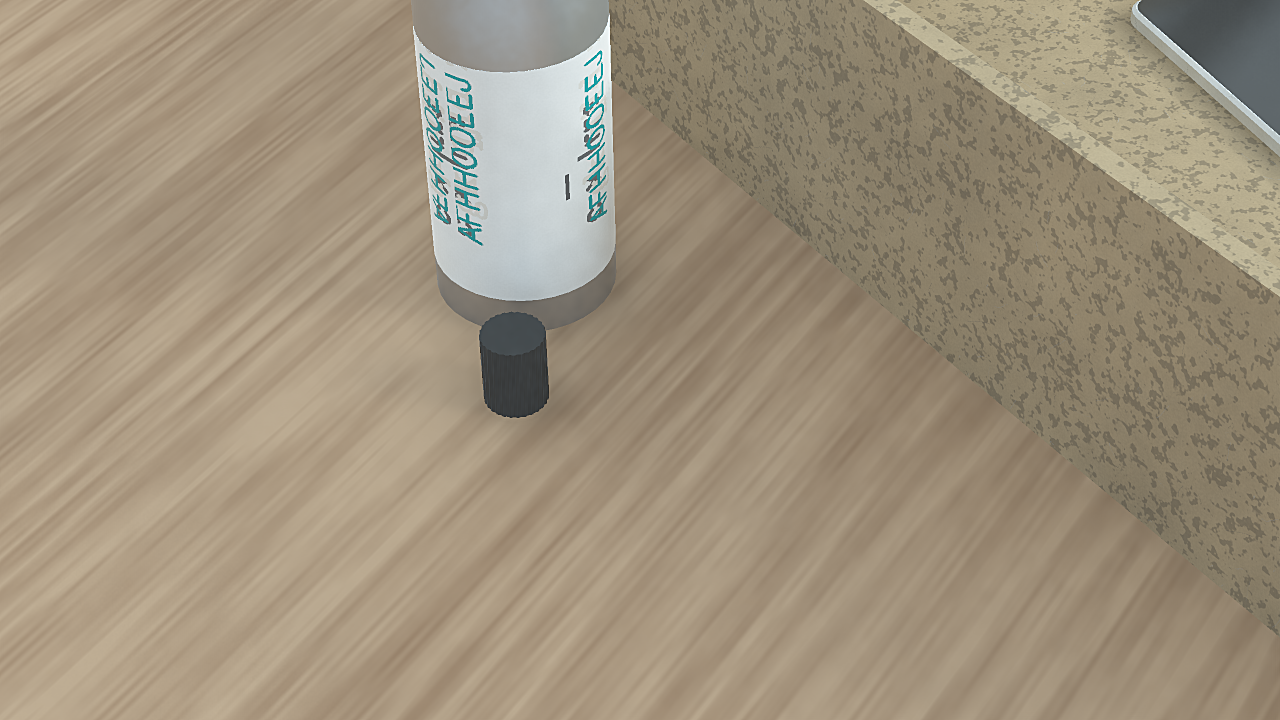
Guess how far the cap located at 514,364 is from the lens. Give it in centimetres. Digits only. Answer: 79
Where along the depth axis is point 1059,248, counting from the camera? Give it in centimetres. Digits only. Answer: 74
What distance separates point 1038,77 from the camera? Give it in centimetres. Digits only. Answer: 95
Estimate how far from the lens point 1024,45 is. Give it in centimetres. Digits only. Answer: 97
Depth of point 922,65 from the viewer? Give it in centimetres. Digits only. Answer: 77
